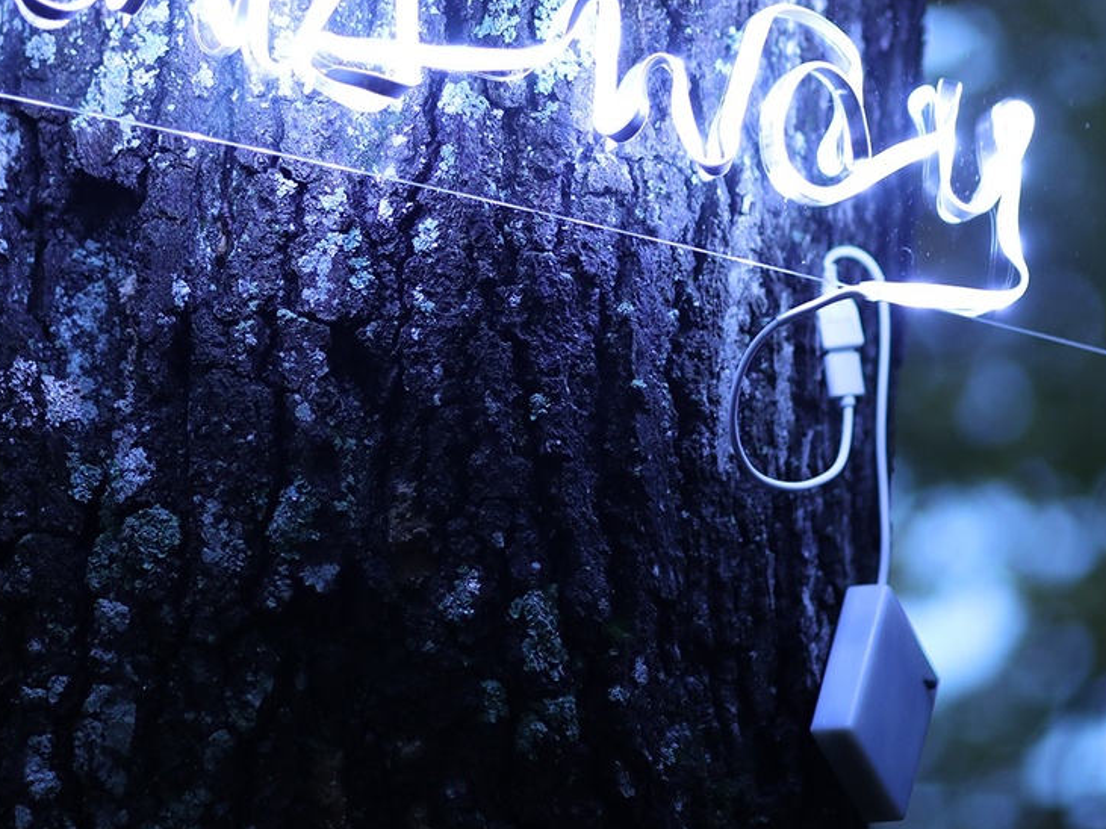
Q: What gripper opening do I need for the white power adapter box at 875,702?
A) 41 mm
B) 25 mm
A: A
Q: Tell me the distance from the camera to the white power cable at 846,401.
A) 434 mm
B) 829 mm
C) 119 mm
D) 227 mm
A: B
Q: What is the longest dimension of the white power adapter box at 875,702?
A) 129 mm
B) 83 mm
A: B
